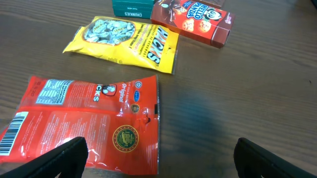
how far do the fingers have to go forward to get to the red packet seen at (89, 123)
Report lengths in centimeters. Tell me briefly. Answer: Roughly 6.0 centimeters ahead of the tips.
Is the red packet seen at (89, 123) to the gripper's left or to its right? Tell me briefly. Answer: From what I can see, left.
